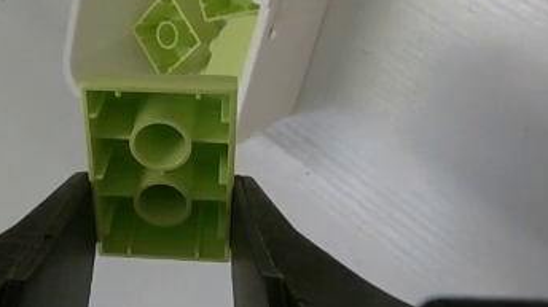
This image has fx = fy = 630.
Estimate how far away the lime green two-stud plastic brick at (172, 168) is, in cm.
13.2
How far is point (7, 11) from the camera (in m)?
0.411
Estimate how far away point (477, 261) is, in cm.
24.6
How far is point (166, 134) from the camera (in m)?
0.134
